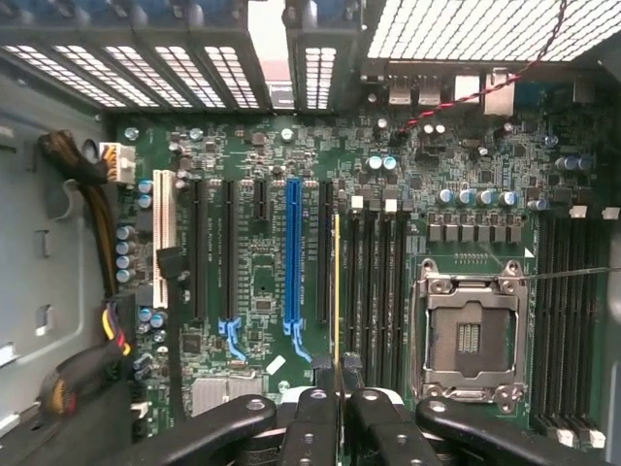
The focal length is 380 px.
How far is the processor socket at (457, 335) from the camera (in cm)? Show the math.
True size: about 7.5 cm
Edges: (412, 334), (525, 337)
Size in pixels = sqrt((525 - 412)^2 + (337 - 334)^2) = 113 px
Distance from the camera = focal length * true size / size in pixels = 380 * 7.5 / 113 = 25.2 cm
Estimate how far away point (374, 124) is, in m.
0.247
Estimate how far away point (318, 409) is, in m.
0.102
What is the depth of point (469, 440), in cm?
9.1
